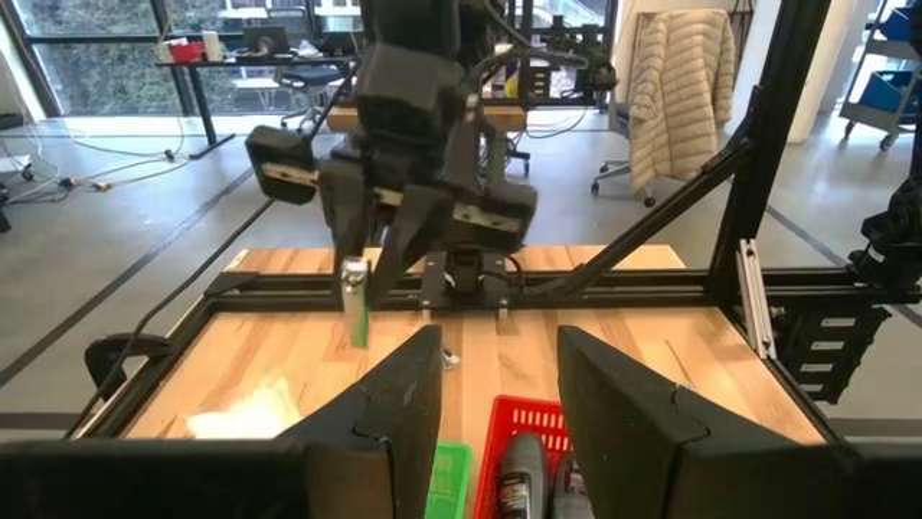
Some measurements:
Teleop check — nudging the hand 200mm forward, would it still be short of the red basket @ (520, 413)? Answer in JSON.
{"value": true}
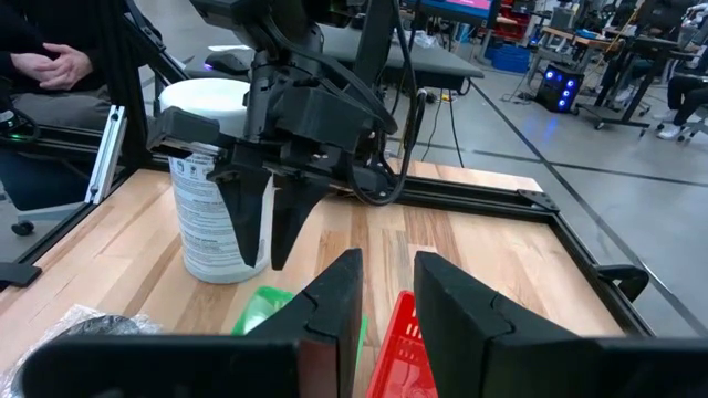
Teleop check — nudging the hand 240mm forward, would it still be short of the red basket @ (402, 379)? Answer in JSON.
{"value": false}
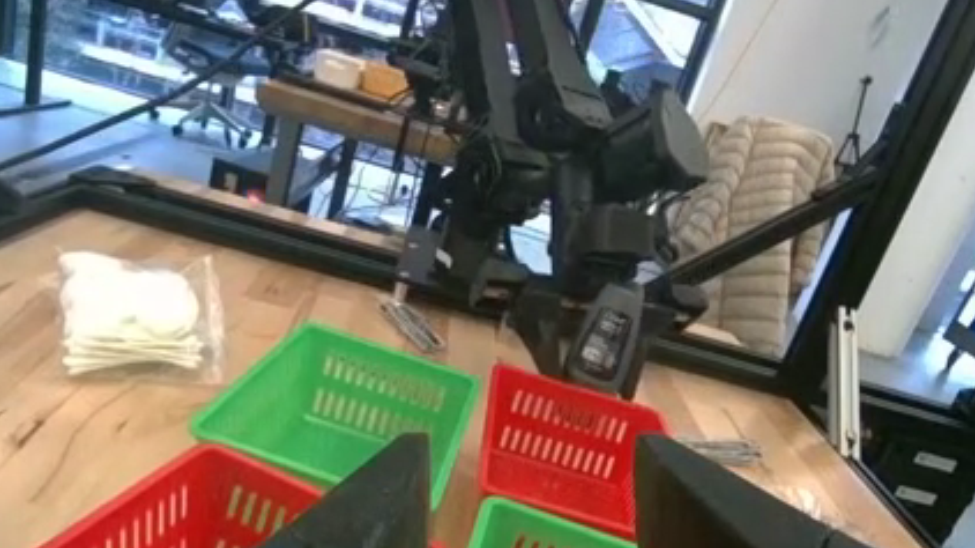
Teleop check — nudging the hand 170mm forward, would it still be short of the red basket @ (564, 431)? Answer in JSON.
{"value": true}
